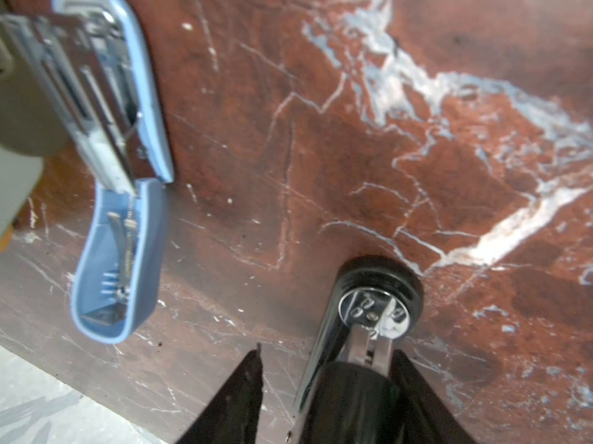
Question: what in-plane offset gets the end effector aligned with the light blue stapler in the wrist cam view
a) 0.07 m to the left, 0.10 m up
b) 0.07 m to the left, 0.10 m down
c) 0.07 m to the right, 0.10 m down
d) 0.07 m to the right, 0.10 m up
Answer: a

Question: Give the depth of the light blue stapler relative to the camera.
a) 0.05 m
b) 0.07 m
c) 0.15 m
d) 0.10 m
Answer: b

